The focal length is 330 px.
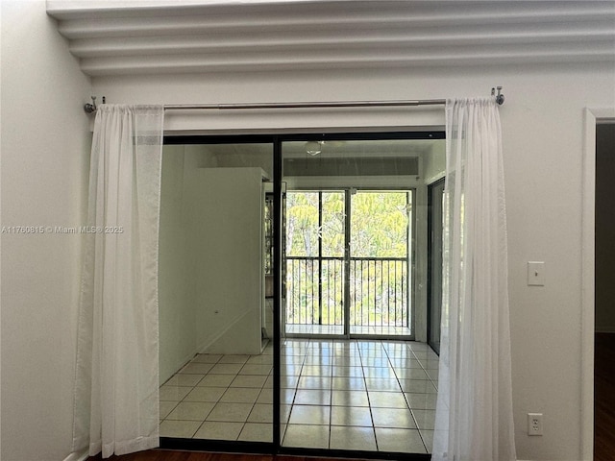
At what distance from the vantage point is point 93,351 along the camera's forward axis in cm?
183

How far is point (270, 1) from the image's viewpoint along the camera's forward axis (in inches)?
61.0

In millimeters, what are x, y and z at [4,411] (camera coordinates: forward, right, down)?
(1462, -1349, 806)

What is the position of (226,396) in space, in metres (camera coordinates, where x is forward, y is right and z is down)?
(2.21, -0.55, 1.12)

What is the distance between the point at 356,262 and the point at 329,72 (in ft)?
3.75

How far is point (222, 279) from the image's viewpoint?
2.16 m

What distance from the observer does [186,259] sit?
218cm

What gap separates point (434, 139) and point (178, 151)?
159 cm

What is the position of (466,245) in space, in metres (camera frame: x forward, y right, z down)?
(1.73, 0.84, 0.08)

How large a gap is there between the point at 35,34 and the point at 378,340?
248 cm

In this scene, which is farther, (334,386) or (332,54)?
(334,386)

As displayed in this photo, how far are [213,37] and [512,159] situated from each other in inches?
68.6

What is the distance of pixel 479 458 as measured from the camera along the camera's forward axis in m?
1.68

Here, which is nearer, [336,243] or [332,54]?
[332,54]

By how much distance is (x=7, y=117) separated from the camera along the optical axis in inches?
57.3

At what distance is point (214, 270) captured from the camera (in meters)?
2.16

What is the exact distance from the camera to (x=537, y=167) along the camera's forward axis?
1.81 m

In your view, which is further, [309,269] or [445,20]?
[309,269]

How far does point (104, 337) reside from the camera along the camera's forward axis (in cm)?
180

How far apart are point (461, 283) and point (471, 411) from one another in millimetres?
659

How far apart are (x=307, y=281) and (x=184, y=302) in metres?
0.84
